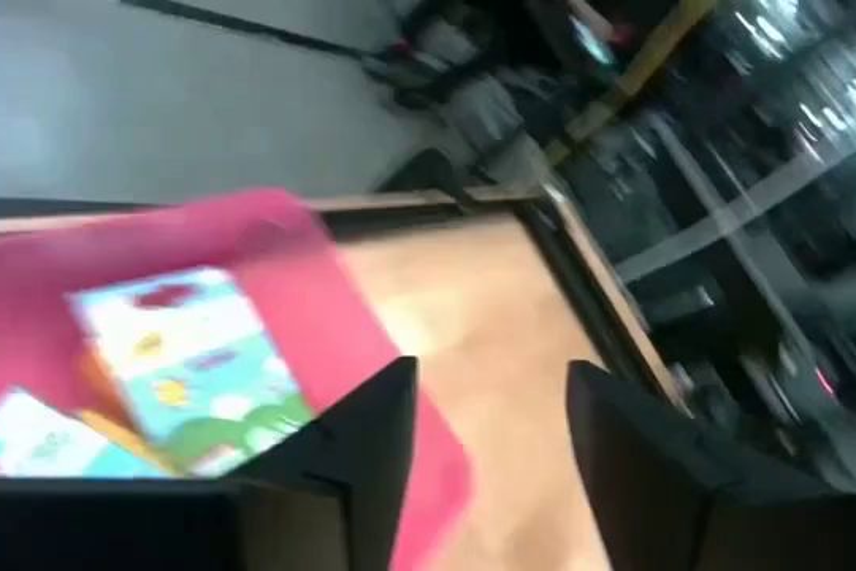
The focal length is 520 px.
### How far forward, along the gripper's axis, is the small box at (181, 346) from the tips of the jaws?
It's 11 cm.

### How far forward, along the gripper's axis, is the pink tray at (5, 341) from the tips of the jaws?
It's 9 cm.

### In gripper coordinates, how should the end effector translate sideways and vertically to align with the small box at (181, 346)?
Move the gripper 13 cm to the left and 4 cm down.

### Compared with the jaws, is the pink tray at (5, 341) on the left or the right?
Pretty sure it's left.

